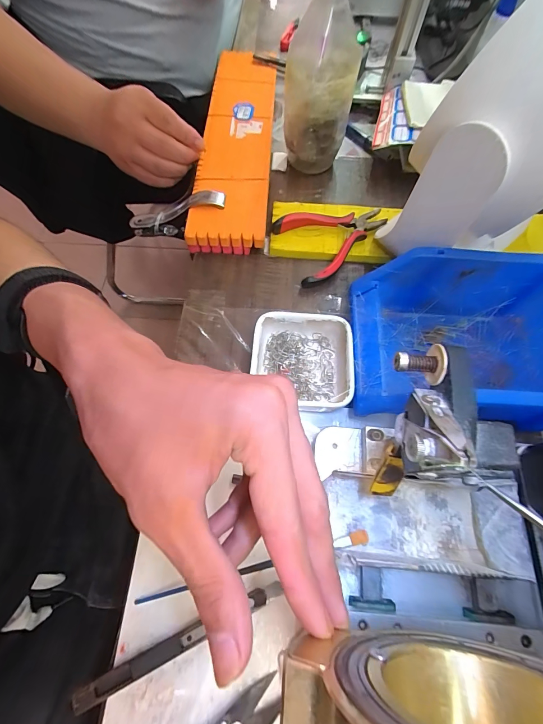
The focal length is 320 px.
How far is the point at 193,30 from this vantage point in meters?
0.59

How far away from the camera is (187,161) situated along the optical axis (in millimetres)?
363

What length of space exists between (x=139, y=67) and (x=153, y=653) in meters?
0.87

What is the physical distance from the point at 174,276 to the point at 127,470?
345 millimetres

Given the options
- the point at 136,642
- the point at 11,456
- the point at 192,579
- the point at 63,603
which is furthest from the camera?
the point at 63,603

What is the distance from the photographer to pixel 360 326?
26.6 cm

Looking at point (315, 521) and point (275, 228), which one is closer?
point (315, 521)

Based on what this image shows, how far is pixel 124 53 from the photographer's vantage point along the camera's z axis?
0.61m

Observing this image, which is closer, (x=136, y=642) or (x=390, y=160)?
(x=136, y=642)

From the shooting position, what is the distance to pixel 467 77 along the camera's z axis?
0.18 m

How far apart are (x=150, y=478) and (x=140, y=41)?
844 mm

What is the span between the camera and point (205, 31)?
577 mm

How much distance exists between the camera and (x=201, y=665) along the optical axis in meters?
0.21

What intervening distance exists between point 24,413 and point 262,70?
53.3 cm

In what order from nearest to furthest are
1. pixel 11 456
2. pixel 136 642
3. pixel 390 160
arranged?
pixel 136 642
pixel 11 456
pixel 390 160

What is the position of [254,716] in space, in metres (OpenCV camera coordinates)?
(-0.010, 0.221, 0.199)

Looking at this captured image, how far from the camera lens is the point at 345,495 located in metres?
0.23

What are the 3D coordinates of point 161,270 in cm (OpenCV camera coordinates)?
(-14.3, -11.9, 41.6)

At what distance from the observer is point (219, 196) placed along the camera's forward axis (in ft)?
1.10

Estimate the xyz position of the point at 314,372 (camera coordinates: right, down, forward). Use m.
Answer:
(0.038, 0.010, 0.280)

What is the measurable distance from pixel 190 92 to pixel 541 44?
2.195 ft

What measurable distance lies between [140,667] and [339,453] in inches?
7.38

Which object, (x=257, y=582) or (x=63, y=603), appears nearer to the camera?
(x=257, y=582)
